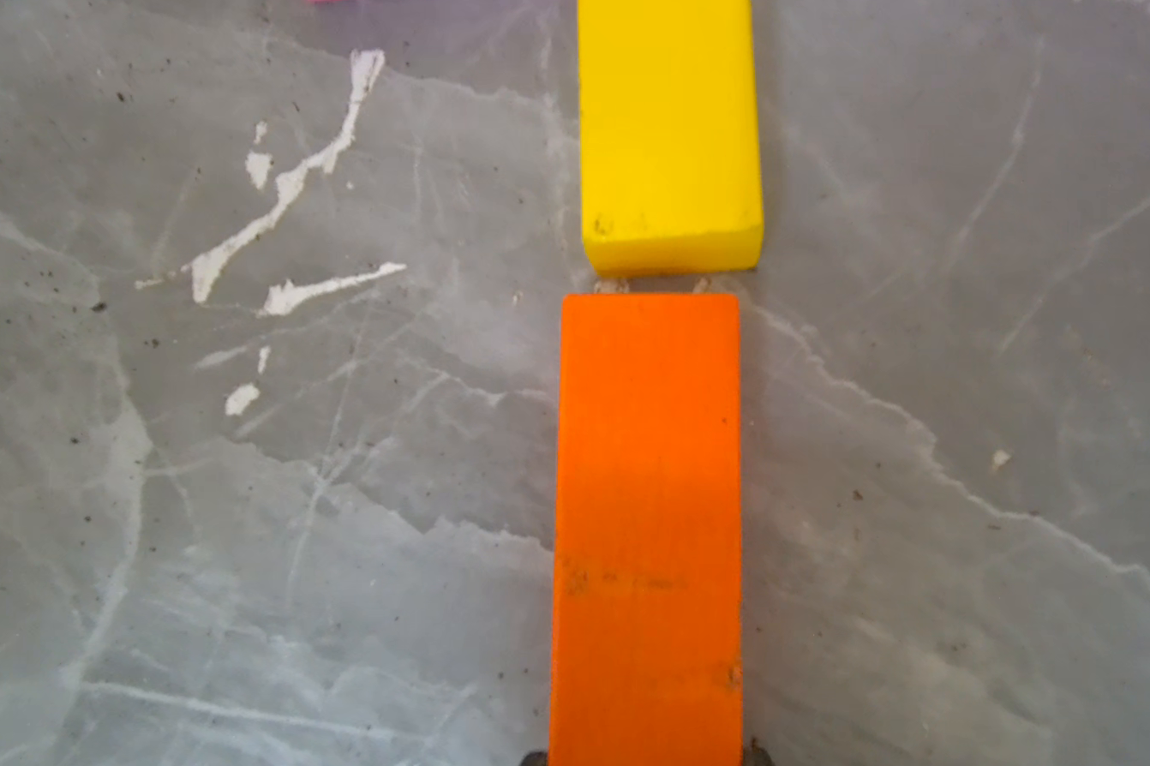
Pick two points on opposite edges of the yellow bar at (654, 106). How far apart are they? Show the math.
True size ≈ 2.9 cm
Endpoints: (579, 108), (757, 104)
Size in pixels = √((757 − 579)² + (108 − 104)²) = 178 px
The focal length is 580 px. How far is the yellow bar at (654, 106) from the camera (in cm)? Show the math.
Distance = focal length × true size / size in pixels = 580 × 2.9 / 178 = 9.4 cm
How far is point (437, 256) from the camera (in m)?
0.11
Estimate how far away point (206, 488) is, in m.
0.11
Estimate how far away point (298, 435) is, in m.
0.11
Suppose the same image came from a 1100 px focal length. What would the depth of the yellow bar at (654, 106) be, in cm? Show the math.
Distance = focal length × true size / size in pixels = 1100 × 2.9 / 178 = 17.9 cm
